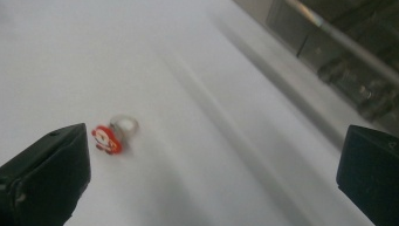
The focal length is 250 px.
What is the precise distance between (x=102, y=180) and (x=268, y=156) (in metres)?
0.12

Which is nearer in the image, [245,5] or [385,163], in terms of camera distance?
[385,163]

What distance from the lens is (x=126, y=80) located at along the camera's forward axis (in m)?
0.23

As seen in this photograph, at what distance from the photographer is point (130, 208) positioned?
17.1cm

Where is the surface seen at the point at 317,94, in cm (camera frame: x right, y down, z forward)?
(10.3, -1.6, 22.7)

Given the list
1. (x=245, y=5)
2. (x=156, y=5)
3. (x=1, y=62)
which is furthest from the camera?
(x=156, y=5)

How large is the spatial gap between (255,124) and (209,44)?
0.315 ft

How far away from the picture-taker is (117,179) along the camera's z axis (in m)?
0.18

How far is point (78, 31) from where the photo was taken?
0.26 m

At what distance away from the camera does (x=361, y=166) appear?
0.268ft

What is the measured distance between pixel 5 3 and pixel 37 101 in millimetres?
150

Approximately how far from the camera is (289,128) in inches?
8.21

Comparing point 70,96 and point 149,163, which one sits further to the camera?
point 70,96

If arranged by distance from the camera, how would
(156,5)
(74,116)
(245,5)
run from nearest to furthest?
(245,5)
(74,116)
(156,5)

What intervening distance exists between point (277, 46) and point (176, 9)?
11.5 cm

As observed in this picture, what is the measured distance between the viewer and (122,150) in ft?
0.63

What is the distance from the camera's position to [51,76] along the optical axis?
0.23 meters

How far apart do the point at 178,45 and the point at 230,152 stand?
12.0 centimetres

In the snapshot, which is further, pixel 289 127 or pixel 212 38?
pixel 212 38

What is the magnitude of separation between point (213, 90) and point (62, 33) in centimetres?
16.6

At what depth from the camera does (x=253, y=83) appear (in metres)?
0.23

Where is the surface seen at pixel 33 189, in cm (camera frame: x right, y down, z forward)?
(-4.0, 1.8, 5.8)

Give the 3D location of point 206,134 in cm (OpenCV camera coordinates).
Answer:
(0.5, 1.7, 20.3)
